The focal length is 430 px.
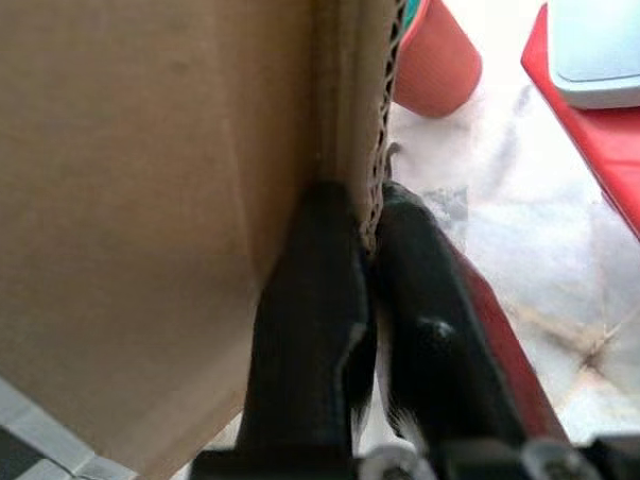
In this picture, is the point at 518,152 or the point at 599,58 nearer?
the point at 599,58

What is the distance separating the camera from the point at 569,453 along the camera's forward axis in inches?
2.39

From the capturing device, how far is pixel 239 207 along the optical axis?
76mm

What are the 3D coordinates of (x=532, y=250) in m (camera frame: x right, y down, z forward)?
(0.386, 0.019, 0.782)

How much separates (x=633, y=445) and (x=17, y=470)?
10.1cm

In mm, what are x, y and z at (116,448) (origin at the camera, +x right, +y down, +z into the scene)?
(-44, 45, 93)

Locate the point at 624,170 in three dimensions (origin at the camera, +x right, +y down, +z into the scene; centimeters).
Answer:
(20.6, -4.7, 29.0)

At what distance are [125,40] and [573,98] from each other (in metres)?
0.330

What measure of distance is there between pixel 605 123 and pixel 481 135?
0.657 m

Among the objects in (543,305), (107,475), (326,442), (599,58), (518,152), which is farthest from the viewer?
(518,152)

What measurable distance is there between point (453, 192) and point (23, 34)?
0.934 m

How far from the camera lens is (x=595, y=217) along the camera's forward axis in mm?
716

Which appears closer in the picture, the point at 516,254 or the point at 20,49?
the point at 20,49

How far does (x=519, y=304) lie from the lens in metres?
0.766

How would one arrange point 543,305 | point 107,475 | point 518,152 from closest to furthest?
point 107,475, point 543,305, point 518,152

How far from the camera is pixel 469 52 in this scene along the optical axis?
77.9 centimetres

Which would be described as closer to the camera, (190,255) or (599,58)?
(190,255)

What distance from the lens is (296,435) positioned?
0.067 metres

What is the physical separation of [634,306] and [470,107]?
480 millimetres

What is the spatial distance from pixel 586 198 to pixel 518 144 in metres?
0.198

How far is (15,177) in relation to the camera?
7.3cm

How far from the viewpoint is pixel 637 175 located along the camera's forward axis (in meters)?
0.282

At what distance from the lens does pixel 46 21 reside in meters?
0.066
